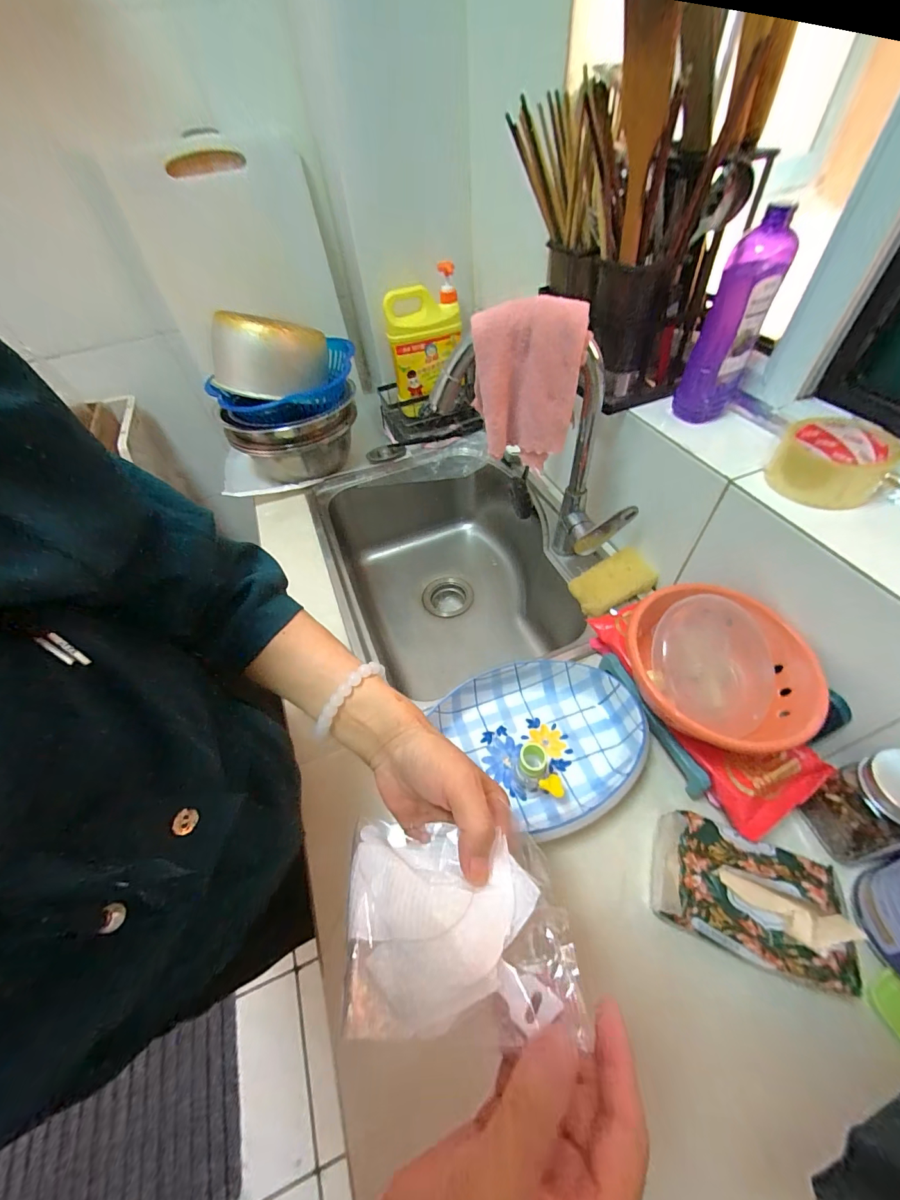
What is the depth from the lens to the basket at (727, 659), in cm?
42.6
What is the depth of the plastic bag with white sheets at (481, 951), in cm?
22.6
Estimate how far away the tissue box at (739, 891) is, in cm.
36.0
